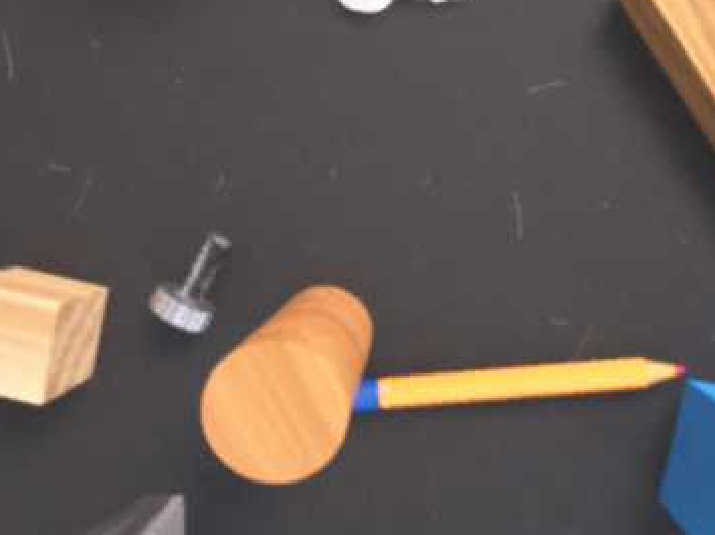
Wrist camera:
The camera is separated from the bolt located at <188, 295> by 21 cm.
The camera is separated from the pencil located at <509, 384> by 21 cm.
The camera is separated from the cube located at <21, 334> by 20 cm.
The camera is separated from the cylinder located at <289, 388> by 14 cm.
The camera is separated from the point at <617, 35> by 20 cm.
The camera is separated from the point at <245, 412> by 14 cm.
